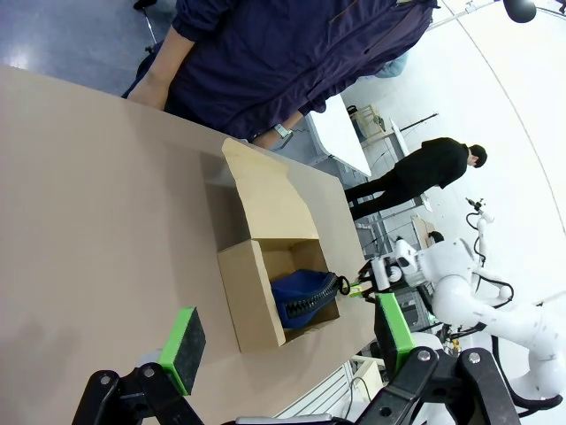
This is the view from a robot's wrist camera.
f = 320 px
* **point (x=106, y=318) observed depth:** 35.2 centimeters.
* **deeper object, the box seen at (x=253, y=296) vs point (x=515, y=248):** Point (x=515, y=248).
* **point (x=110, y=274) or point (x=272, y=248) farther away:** Point (x=272, y=248).
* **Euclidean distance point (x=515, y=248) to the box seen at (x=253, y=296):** 394.4 centimeters.
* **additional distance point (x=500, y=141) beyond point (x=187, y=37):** 277.6 centimeters.
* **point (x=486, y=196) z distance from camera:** 343.8 centimeters.
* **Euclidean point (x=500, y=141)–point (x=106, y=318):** 431.0 centimeters.
